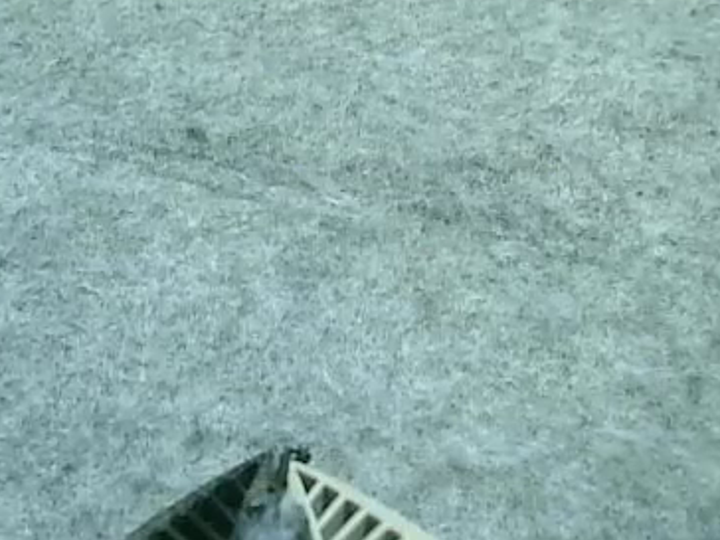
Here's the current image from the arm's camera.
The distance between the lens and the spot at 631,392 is 18 centimeters.
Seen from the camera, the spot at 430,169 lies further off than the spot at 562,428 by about 4 centimeters.
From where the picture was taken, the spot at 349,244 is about 20 centimeters away.
